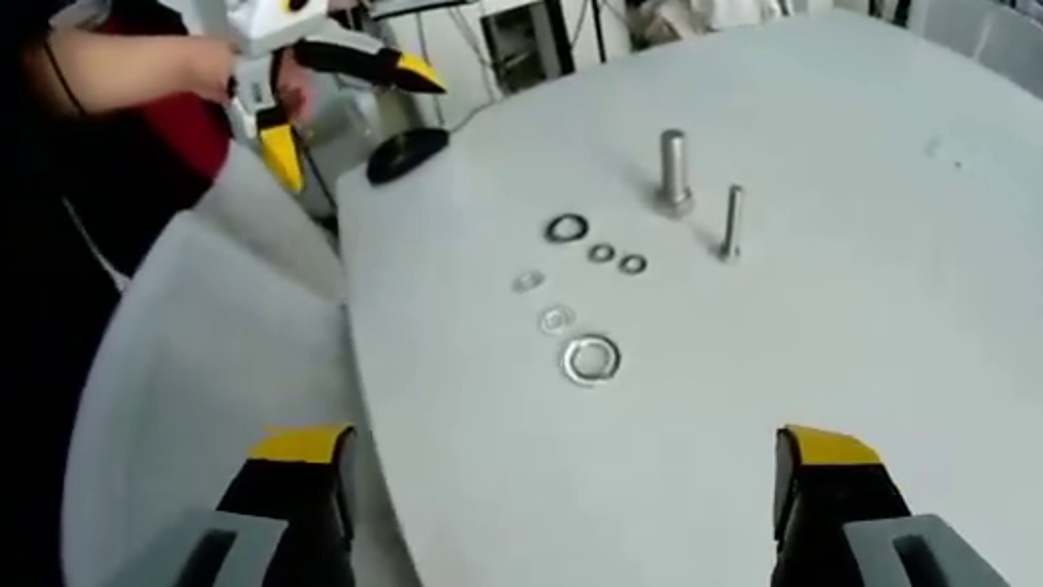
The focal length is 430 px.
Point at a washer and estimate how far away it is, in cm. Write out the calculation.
Location: (591, 359)
Edge pixels: (563, 360), (619, 360)
Apparent span = 619 - 563 = 56 px
True span ≈ 3.3 cm
Distance from the camera = focal length × true span / apparent span = 430 × 3.3 / 56 = 25.3 cm
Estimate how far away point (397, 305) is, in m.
0.31
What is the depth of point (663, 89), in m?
0.49
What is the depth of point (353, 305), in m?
0.32
